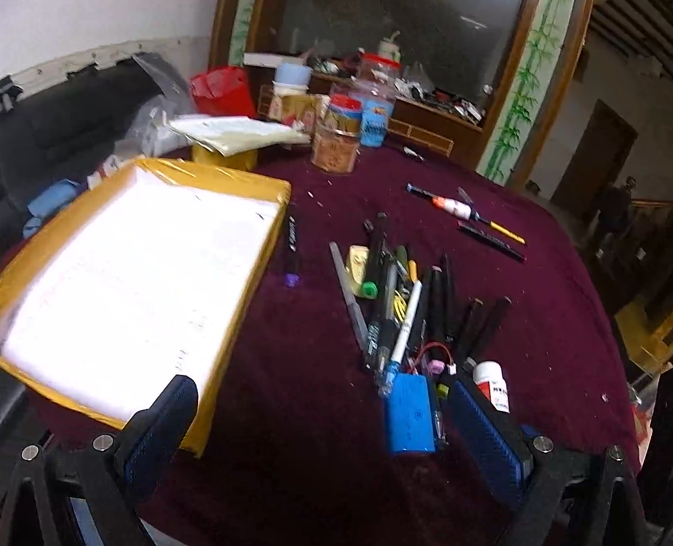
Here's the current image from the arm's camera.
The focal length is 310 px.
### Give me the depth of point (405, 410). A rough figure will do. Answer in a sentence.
In this image, the depth of point (405, 410) is roughly 0.20 metres.

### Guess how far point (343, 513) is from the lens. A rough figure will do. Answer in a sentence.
Point (343, 513) lies at roughly 0.14 metres from the camera.

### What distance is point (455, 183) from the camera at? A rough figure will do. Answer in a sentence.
Measured from the camera, point (455, 183) is 0.58 metres away.

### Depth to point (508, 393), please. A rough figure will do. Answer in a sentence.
The estimated depth of point (508, 393) from the camera is 0.24 metres.

